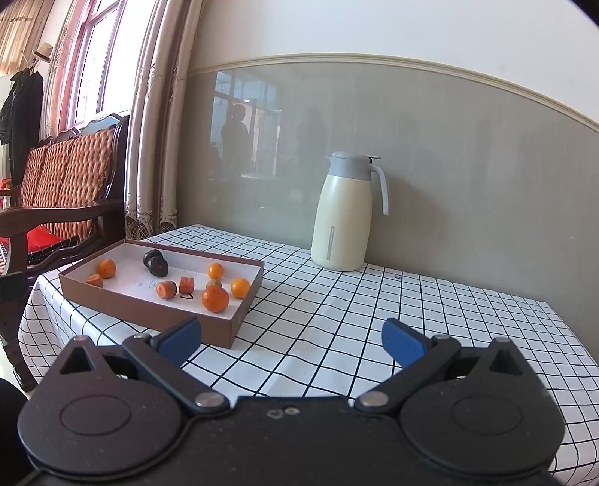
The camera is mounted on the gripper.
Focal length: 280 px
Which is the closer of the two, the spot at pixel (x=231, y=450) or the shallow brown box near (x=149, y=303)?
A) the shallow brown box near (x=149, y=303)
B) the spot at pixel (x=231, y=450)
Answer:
B
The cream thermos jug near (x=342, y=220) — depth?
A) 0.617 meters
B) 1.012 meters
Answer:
A
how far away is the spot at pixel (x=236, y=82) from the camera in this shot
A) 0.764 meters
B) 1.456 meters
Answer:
A
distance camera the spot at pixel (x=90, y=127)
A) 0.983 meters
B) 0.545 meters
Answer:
A
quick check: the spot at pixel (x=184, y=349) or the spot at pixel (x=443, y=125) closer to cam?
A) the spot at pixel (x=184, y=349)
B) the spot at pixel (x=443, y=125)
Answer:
A
